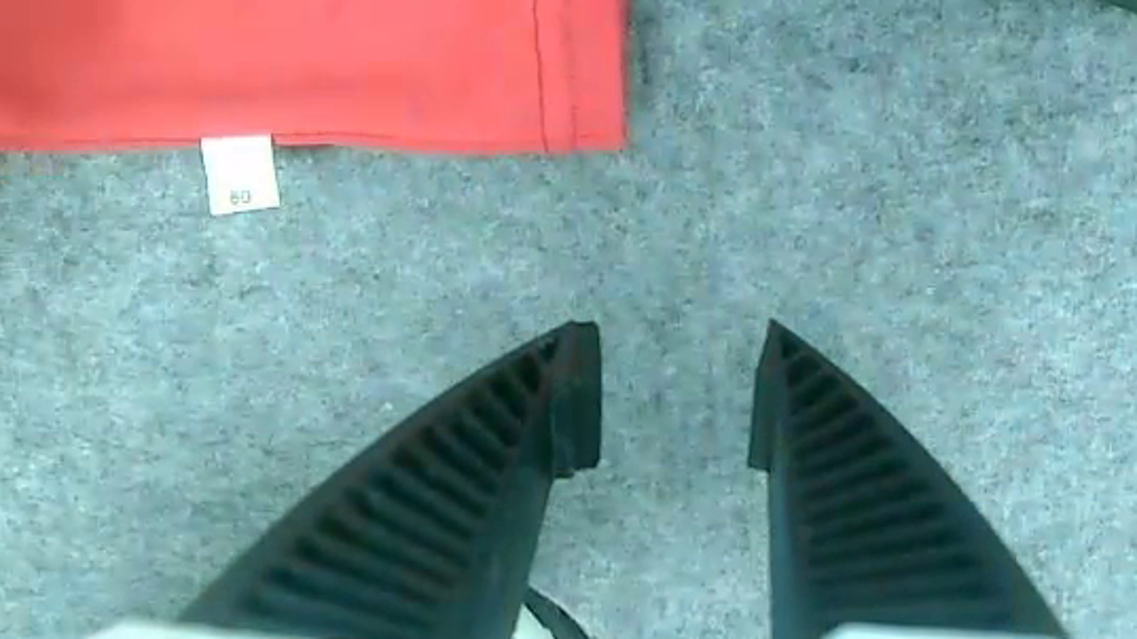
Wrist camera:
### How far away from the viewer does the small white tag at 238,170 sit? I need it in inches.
8.6in

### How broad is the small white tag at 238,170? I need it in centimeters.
1.6cm

